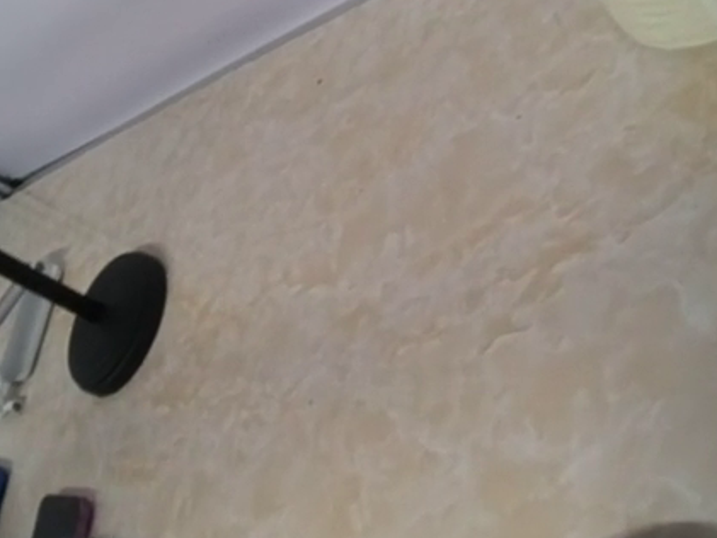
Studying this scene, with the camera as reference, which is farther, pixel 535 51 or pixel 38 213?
pixel 38 213

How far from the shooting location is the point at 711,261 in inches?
12.56

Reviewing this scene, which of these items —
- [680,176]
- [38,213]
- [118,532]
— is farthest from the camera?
[38,213]

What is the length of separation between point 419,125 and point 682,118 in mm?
167

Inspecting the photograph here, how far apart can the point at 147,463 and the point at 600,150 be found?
346mm

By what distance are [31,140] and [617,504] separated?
0.817 metres

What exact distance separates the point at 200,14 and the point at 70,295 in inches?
9.79

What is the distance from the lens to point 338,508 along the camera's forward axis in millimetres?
412

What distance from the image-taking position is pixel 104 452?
59.4 centimetres

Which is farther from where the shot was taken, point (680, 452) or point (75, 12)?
point (75, 12)

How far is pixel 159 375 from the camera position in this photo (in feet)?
1.905

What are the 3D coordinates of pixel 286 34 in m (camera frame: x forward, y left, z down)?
(0.661, 0.056, -0.182)

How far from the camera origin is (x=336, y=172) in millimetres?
524

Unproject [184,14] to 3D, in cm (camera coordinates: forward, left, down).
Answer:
(68.8, 14.3, -20.7)

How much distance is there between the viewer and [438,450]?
0.381m

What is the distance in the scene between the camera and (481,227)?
1.368 ft

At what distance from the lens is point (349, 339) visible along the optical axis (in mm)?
454

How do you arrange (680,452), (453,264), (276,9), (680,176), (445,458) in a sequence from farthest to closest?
(276,9)
(453,264)
(445,458)
(680,176)
(680,452)

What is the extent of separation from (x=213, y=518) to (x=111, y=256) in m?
0.303

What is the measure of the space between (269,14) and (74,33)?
0.637ft

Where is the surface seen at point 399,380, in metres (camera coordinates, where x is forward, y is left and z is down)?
(0.417, -0.020, 0.054)

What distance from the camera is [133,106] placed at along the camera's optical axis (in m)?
0.835

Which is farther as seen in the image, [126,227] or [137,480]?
[126,227]
